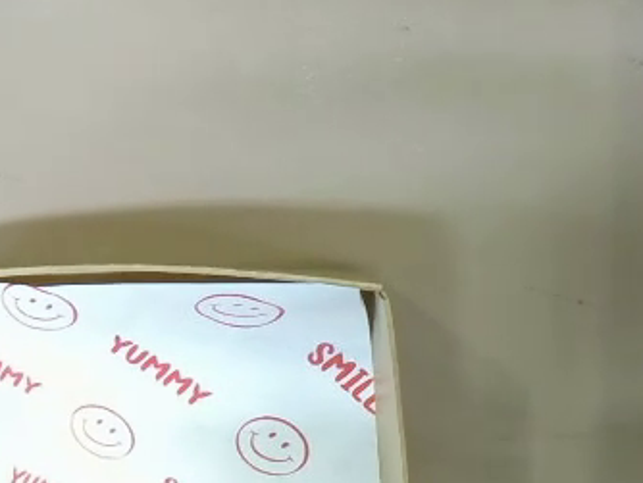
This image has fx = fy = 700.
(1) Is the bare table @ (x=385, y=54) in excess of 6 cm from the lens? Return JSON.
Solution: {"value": true}
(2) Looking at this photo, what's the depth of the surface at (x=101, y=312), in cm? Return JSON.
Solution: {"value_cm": 14.3}
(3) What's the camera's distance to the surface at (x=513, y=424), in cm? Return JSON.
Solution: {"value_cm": 14.5}
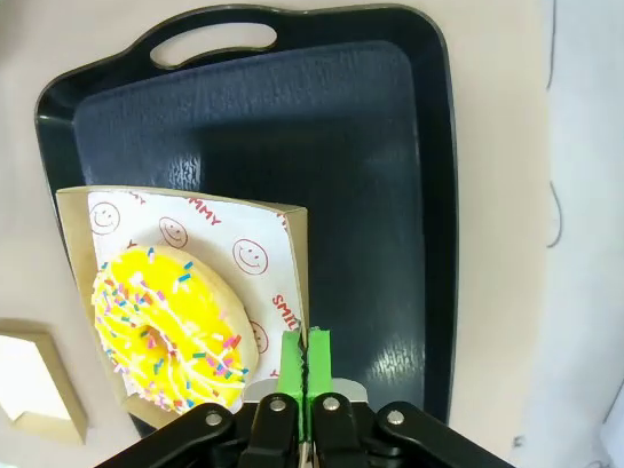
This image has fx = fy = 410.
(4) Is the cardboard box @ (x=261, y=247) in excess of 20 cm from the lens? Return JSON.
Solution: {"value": false}
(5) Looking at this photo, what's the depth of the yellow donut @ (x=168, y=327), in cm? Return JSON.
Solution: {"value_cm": 16.8}
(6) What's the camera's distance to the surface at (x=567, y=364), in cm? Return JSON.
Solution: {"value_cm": 130.7}
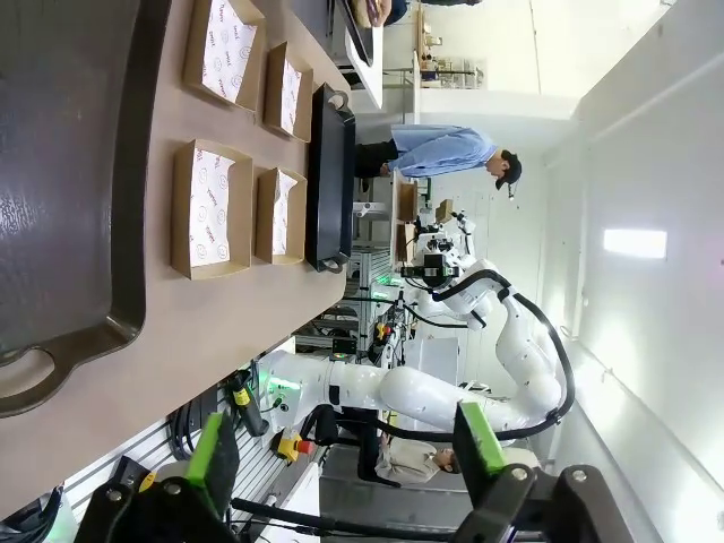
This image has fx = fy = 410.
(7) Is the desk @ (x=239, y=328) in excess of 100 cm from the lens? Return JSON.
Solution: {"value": false}
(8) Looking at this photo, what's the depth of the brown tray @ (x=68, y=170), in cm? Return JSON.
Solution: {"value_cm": 24.6}
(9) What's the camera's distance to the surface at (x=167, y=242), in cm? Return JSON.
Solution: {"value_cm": 38.6}
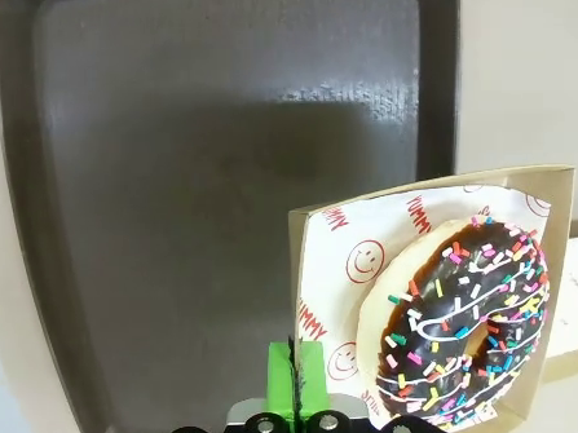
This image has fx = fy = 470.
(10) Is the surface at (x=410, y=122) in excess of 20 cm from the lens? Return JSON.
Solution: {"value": true}
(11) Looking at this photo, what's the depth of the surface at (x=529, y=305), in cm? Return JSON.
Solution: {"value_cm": 15.2}
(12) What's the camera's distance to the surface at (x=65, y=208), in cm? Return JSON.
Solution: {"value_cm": 29.4}
